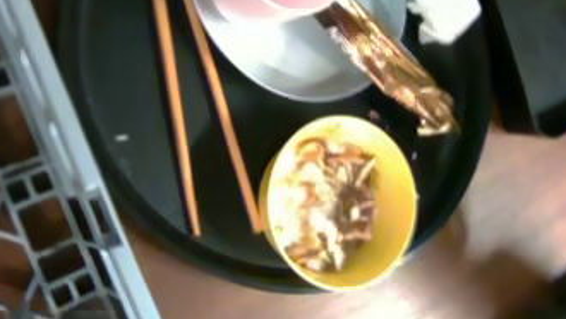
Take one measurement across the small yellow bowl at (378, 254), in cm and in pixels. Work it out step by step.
True size ≈ 12.0 cm
Edges: (284, 146), (398, 260)
Size in the image = √((398 - 284)² + (260 - 146)²) = 161 px
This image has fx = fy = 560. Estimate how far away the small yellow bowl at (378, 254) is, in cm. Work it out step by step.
Depth = focal length · true size / size in the image = 560 · 12.0 / 161 = 41.7 cm
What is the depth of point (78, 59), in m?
0.359
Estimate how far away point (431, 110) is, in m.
0.456
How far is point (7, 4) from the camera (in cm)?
26.4
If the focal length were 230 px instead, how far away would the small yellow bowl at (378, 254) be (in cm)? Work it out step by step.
Depth = focal length · true size / size in the image = 230 · 12.0 / 161 = 17.1 cm
